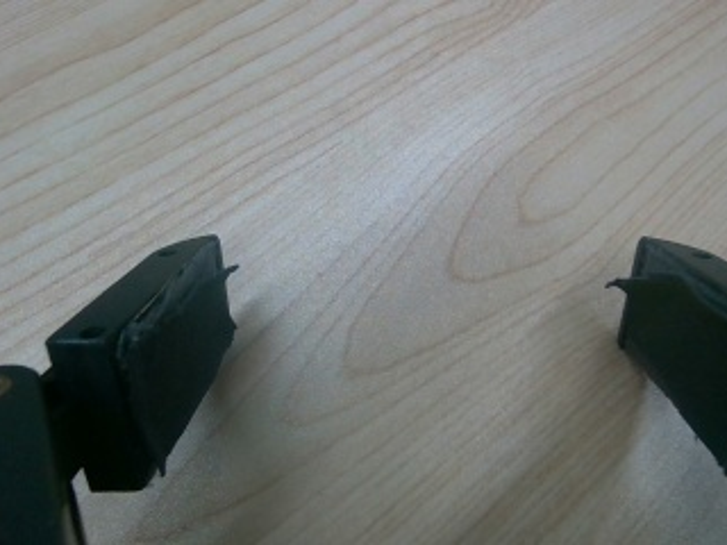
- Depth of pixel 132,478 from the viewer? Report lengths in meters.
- 0.070 meters
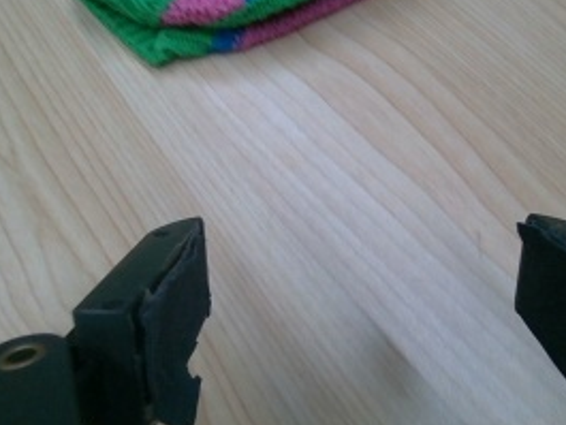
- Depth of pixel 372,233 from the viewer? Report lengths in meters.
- 0.147 meters
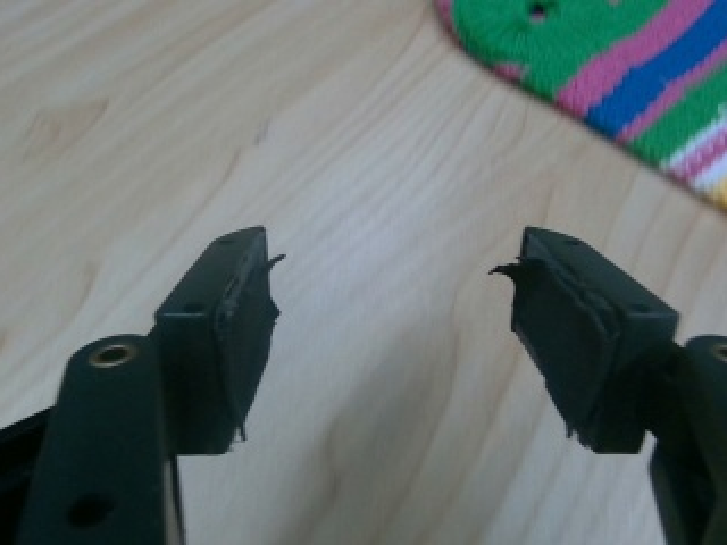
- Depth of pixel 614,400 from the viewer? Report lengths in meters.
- 0.078 meters
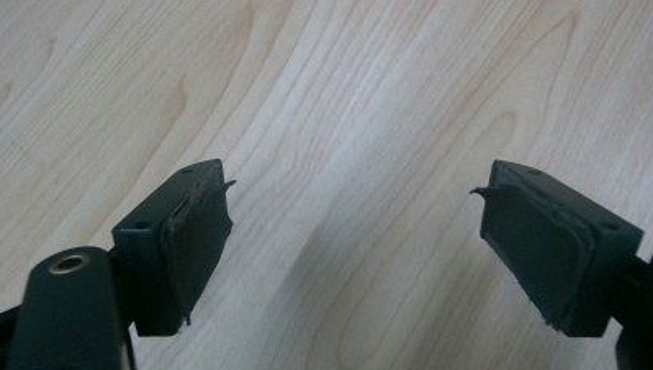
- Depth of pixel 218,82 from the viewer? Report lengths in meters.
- 0.162 meters
